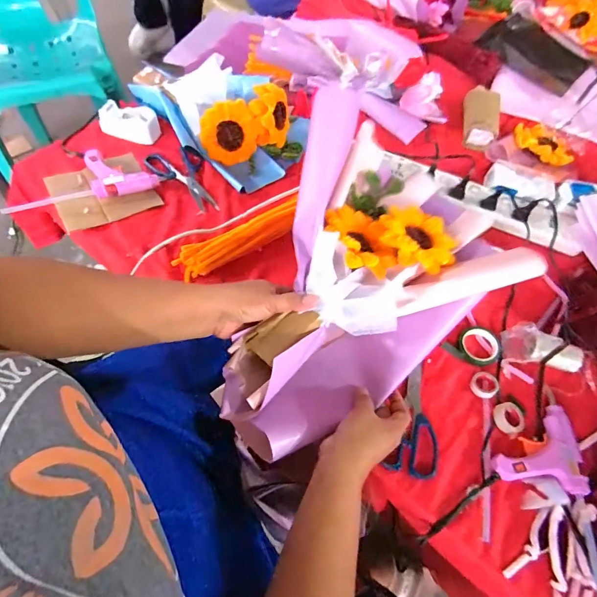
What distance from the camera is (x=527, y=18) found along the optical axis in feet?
3.124

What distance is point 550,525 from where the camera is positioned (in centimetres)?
42.9

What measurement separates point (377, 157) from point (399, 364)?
32.7cm

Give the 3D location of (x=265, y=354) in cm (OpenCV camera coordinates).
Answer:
(-3.7, 6.4, 43.1)

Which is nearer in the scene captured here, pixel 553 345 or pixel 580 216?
pixel 553 345

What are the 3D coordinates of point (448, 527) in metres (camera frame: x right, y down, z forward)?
(0.173, 0.264, 0.439)

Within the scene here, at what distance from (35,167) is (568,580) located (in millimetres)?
968

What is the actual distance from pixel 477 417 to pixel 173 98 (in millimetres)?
722

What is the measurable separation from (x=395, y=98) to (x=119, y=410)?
772 millimetres

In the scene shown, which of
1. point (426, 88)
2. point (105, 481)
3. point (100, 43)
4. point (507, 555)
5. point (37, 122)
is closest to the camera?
point (105, 481)

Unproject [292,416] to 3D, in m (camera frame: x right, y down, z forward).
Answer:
(-0.007, 0.132, 0.423)

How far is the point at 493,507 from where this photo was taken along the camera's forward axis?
445 millimetres

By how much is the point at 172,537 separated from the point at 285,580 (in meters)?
0.109

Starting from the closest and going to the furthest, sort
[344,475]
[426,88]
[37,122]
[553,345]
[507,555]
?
[344,475] < [507,555] < [553,345] < [426,88] < [37,122]

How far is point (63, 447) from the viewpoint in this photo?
243 millimetres

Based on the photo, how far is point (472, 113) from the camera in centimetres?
76.1

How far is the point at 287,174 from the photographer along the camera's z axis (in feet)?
2.200

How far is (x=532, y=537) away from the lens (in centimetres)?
42.9

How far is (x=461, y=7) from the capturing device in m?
1.012

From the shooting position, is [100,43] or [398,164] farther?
[100,43]

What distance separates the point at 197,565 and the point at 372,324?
297 millimetres

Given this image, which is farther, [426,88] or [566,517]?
[426,88]

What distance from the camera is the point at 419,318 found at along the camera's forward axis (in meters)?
0.490
